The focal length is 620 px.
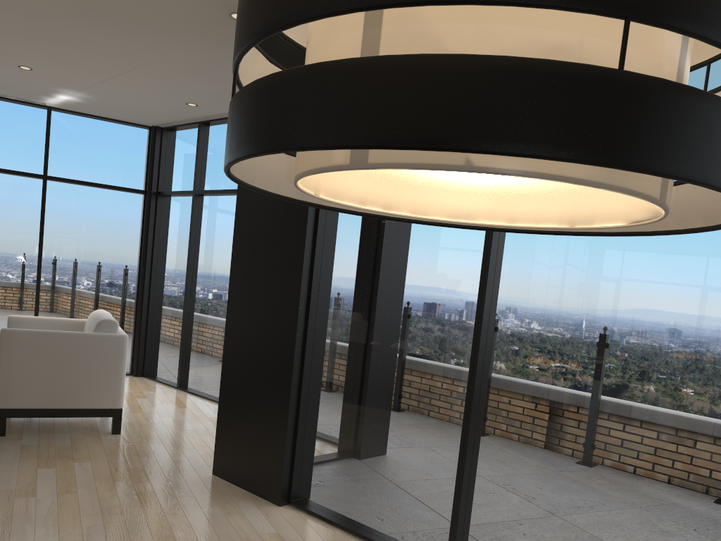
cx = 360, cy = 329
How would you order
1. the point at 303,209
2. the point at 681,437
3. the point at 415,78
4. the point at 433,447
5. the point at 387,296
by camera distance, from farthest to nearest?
the point at 303,209 → the point at 387,296 → the point at 433,447 → the point at 681,437 → the point at 415,78

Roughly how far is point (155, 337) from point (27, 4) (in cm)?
377

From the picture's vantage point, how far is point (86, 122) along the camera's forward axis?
21.3 ft

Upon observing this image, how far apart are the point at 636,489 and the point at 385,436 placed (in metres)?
1.23

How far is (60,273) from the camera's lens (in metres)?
6.56

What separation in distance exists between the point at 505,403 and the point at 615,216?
2130 mm

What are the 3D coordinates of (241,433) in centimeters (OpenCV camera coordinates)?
(-72, 63, 377)

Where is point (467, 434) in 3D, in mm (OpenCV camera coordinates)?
(478, 470, 2787)

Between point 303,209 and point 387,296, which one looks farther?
point 303,209

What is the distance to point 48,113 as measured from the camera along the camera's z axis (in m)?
6.28

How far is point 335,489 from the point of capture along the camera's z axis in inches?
134

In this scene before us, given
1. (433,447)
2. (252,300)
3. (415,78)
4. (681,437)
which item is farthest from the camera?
(252,300)

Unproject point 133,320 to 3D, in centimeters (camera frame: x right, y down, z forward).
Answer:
(-253, -11, 693)

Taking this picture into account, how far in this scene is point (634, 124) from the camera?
1.38 ft

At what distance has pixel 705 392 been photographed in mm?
2205

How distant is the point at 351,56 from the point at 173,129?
671 cm

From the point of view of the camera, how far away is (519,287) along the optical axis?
8.81ft

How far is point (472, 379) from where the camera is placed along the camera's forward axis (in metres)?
2.77

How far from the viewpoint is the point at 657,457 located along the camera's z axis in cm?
231

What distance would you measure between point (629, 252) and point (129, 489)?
2886 mm

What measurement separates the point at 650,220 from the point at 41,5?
13.6 ft

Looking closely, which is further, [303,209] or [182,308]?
[182,308]

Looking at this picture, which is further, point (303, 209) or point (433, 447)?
point (303, 209)
